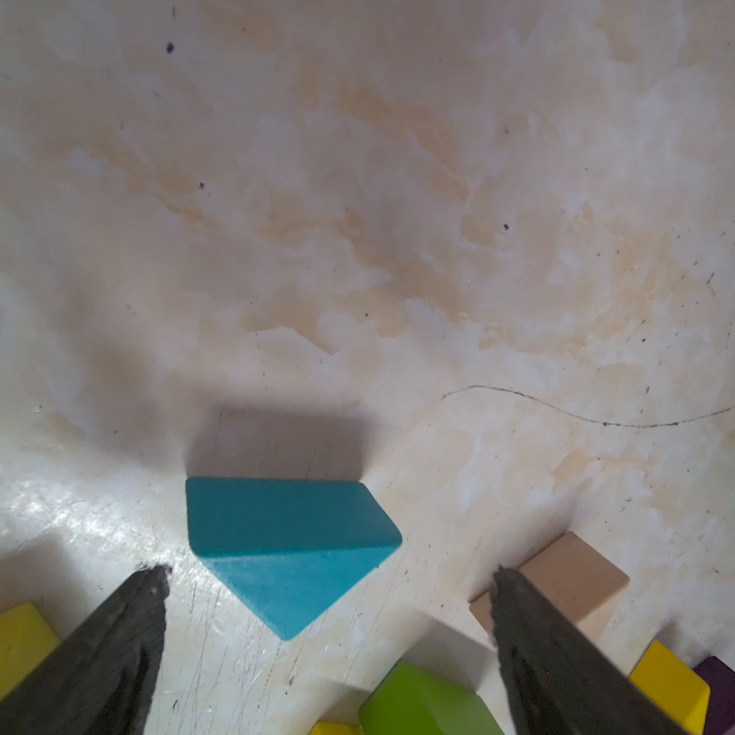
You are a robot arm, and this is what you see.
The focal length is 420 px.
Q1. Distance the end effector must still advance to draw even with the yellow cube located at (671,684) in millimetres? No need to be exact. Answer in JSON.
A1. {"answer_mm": 69}

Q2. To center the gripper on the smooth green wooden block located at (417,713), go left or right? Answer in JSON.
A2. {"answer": "right"}

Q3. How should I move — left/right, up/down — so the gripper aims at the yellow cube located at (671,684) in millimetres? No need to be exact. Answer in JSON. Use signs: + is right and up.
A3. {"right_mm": 198, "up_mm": -171}

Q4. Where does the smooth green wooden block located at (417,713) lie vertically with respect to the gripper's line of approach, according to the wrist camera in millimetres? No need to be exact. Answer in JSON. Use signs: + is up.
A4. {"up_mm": -94}

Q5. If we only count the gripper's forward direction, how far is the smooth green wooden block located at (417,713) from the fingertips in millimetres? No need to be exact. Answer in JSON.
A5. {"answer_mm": 21}

